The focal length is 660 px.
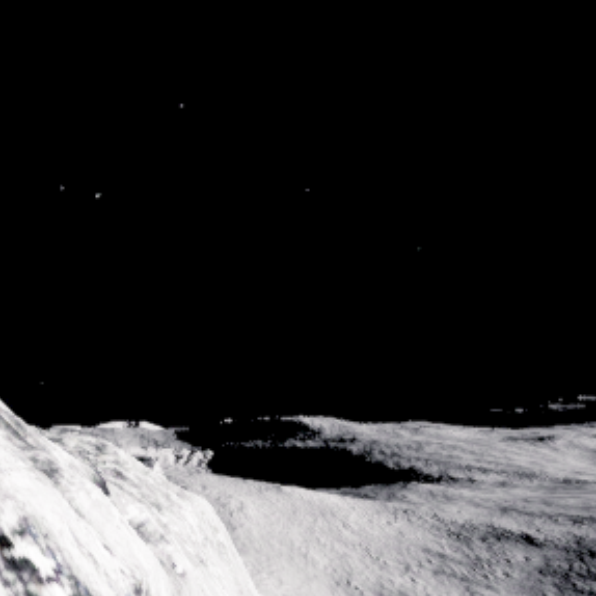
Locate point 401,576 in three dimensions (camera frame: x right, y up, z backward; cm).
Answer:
(1084, -3083, -7546)

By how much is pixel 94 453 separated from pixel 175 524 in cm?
203

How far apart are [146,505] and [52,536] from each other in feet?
11.4

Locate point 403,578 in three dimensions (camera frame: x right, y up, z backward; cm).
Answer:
(1098, -3082, -7491)

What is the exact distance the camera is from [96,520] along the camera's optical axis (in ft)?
14.9

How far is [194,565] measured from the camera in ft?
23.5

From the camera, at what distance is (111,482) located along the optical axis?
709 centimetres

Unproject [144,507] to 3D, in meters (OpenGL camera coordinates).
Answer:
(-1.71, -2.29, -7.09)

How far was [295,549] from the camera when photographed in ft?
244

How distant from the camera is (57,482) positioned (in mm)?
4541

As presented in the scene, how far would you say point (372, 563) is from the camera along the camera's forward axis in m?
77.6

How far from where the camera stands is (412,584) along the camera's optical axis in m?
73.5

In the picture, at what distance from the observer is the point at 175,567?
6366mm

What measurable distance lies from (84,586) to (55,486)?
845 millimetres

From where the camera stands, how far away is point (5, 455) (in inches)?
169
